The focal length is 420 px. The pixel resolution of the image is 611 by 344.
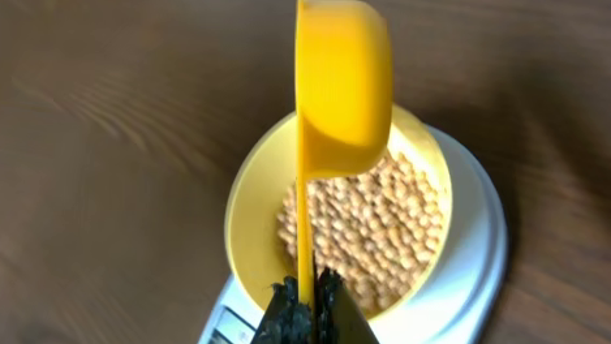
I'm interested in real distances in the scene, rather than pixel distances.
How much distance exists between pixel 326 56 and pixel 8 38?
32.75 inches

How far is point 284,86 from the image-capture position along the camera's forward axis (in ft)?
1.229

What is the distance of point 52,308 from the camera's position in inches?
16.25

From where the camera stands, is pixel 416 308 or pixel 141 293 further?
pixel 141 293

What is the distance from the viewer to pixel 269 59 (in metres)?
0.401

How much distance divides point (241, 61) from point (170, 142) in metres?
0.109

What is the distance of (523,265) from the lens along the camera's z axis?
0.229m

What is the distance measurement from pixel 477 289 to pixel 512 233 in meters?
0.049

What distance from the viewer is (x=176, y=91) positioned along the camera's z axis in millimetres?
454

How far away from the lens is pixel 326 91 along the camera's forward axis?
4.76 inches

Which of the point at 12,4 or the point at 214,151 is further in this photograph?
the point at 12,4

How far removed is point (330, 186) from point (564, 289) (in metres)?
0.132

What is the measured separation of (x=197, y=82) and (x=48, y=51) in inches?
15.78

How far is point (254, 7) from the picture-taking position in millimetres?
445

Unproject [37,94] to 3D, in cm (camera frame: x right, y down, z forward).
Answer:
(-41.0, -11.8, 63.3)

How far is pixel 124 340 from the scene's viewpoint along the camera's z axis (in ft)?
1.149

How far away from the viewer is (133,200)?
0.417 m

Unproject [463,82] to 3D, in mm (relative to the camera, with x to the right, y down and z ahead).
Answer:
(108, -61, 290)

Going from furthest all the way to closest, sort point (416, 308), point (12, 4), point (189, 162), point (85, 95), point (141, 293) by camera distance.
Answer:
1. point (12, 4)
2. point (85, 95)
3. point (189, 162)
4. point (141, 293)
5. point (416, 308)

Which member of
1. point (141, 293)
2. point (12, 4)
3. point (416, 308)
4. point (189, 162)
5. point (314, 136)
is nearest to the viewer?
point (314, 136)

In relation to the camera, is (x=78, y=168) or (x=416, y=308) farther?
(x=78, y=168)

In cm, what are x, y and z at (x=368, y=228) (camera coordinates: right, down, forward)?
(3.4, 3.1, 23.0)

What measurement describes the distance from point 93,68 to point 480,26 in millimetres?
503
